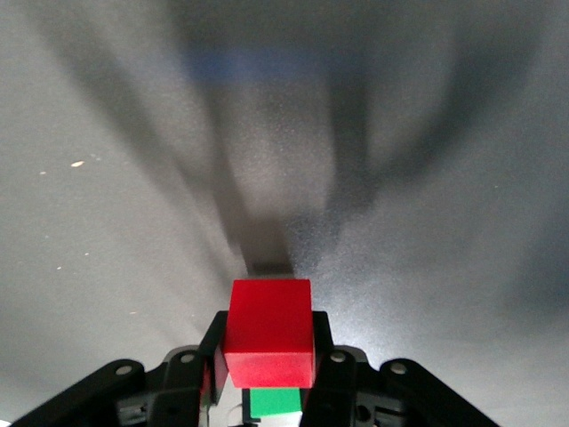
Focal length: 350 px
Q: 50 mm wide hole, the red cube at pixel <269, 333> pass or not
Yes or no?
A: yes
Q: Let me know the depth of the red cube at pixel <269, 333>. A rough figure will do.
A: roughly 131 mm
